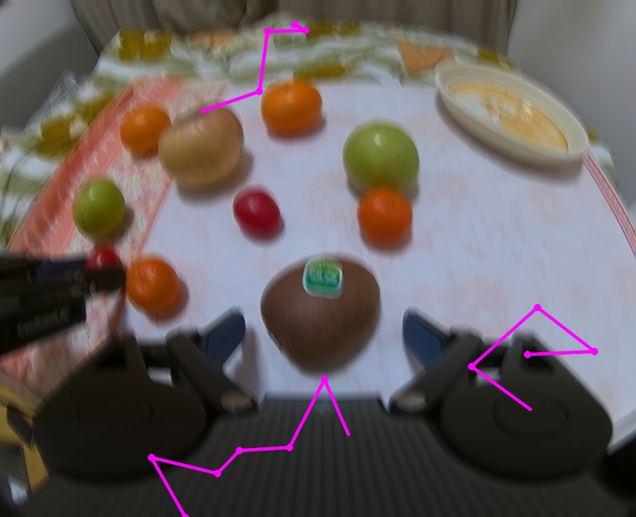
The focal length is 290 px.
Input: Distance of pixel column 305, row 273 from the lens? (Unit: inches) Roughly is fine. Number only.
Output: 6
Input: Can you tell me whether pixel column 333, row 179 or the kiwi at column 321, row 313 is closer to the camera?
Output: kiwi at column 321, row 313
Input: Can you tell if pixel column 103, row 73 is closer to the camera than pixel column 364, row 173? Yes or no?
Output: No.
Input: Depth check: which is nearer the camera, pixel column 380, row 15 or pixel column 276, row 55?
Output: pixel column 276, row 55
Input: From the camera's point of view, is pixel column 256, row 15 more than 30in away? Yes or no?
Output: Yes.
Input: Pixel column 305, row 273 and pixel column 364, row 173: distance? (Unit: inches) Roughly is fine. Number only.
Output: 3
